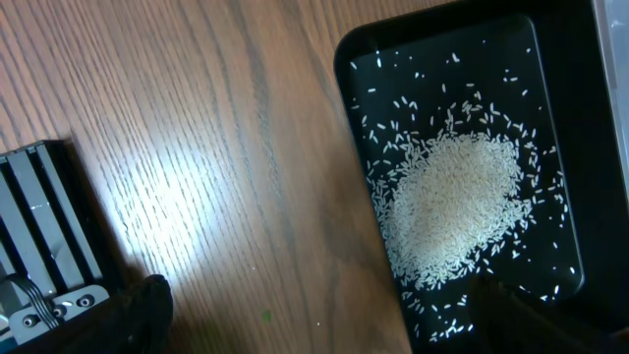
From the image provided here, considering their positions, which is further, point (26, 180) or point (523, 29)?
point (523, 29)

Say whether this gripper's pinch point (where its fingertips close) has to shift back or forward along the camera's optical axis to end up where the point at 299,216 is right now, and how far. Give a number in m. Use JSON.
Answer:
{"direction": "forward", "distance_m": 0.157}

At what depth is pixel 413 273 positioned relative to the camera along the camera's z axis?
263 millimetres

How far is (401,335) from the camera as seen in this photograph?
0.885 ft

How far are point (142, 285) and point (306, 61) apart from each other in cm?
19.9

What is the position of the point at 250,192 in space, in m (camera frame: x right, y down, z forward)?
(-0.051, 0.012, 0.248)

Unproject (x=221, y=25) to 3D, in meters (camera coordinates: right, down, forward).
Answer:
(-0.070, -0.112, 0.235)

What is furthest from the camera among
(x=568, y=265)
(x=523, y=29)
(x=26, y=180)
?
(x=568, y=265)

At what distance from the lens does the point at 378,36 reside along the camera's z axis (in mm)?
232

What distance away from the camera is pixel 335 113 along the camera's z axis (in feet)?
0.812

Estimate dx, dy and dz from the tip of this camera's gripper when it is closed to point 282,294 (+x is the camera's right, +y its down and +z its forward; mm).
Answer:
(-26, 61, 162)

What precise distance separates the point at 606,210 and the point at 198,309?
331 mm

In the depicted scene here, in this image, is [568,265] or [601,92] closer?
[601,92]

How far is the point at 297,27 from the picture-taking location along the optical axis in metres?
0.239

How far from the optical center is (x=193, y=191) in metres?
0.244

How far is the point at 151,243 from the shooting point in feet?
0.804

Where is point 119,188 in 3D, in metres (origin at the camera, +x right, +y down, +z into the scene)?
(-0.149, 0.009, 0.239)

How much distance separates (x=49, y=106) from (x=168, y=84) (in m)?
0.087

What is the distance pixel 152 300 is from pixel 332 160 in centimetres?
17.8

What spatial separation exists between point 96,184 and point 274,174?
133 millimetres

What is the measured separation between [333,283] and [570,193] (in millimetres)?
215

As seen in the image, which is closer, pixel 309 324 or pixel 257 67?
pixel 257 67

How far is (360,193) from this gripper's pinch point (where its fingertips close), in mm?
165

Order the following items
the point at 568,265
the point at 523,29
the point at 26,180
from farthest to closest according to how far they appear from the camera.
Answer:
the point at 568,265, the point at 523,29, the point at 26,180

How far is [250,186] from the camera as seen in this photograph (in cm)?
24.7

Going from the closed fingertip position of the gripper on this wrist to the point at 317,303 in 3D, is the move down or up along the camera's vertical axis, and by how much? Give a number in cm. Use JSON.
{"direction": "down", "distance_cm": 7.0}

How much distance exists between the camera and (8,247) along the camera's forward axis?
0.721ft
